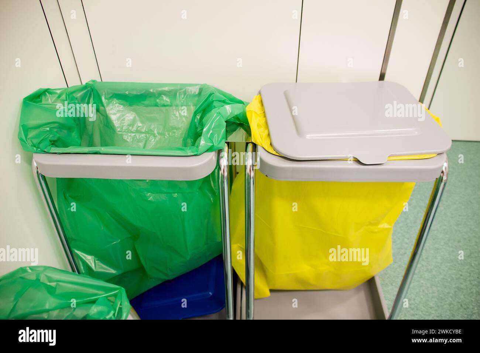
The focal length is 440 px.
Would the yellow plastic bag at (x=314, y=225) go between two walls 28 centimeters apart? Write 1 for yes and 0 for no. 0
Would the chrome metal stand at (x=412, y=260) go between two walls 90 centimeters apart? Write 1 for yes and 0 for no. 1
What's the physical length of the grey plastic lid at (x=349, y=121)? 42.9 centimeters
